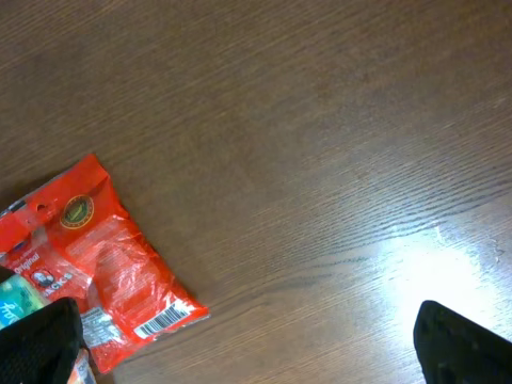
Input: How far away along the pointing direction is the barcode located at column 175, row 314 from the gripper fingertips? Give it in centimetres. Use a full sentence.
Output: Looking down the gripper's axis, the fingertips are behind the barcode located at column 175, row 314 by 14.5 centimetres.
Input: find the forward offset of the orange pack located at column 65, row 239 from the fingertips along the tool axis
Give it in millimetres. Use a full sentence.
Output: The forward distance from the fingertips along the gripper's pointing direction to the orange pack located at column 65, row 239 is 153 millimetres.
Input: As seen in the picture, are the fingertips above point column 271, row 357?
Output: Yes.
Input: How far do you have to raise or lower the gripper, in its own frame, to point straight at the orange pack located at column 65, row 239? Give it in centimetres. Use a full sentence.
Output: The up/down move of the end effector in its own frame that lines it up with the orange pack located at column 65, row 239 is 7.3 centimetres down.
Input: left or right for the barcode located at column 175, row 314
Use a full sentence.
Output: To line up with the barcode located at column 175, row 314, the gripper must shift left.
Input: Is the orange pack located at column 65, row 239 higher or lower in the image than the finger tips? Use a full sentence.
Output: The orange pack located at column 65, row 239 is higher in the image.
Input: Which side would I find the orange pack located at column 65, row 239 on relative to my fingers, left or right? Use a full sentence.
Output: Relative to the end effector, the orange pack located at column 65, row 239 falls on the left.
